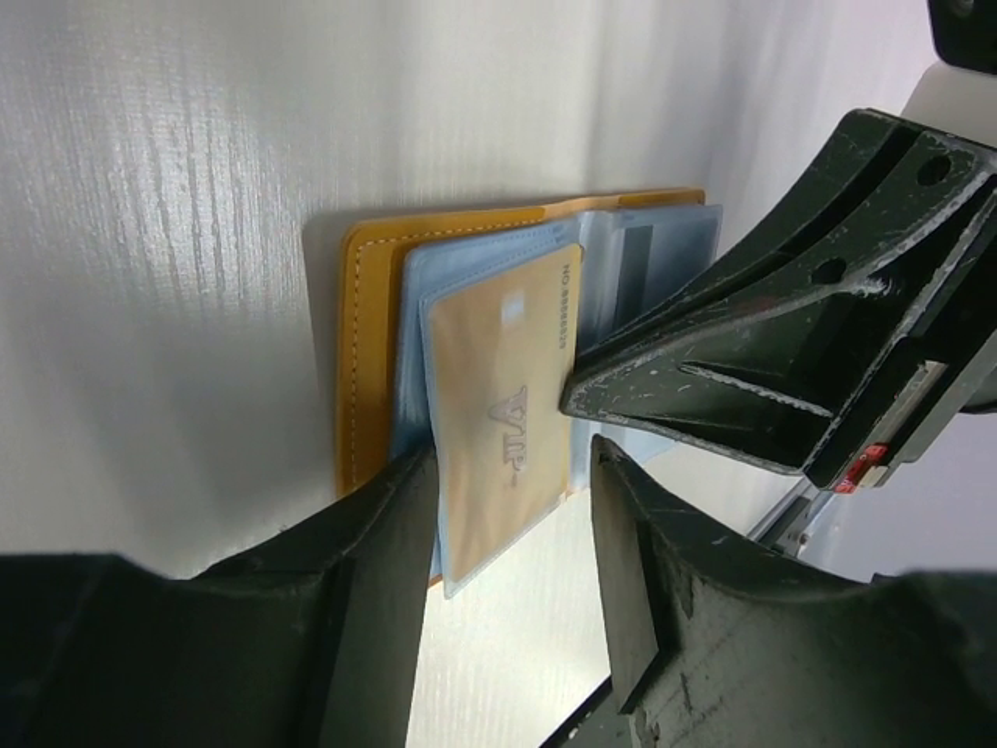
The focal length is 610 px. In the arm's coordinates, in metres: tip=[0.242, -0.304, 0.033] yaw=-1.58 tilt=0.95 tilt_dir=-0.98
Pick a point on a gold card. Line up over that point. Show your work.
Gold card: pixel (503, 331)
Where the gripper would land: (476, 438)
Offset right in the picture ≈ 0.010 m
Offset up in the picture ≈ 0.027 m
Picture right, in the arm's axes = (cos(yaw), sin(yaw)) = (cos(-1.58), sin(-1.58)) = (-0.009, -1.000)
Picture up, in the arm's axes = (-sin(yaw), cos(yaw)) = (1.000, -0.009)
Move = offset right × picture right + offset up × picture up = 0.010 × (-0.009, -1.000) + 0.027 × (1.000, -0.009) = (0.027, -0.010) m
Target = tip + move = (0.242, -0.304) + (0.027, -0.010) = (0.269, -0.314) m
Length of the move = √(0.027² + (-0.010)²) = 0.029 m
Lined up before moving (within 0.02 m)? 0.029 ≥ 0.02, so no
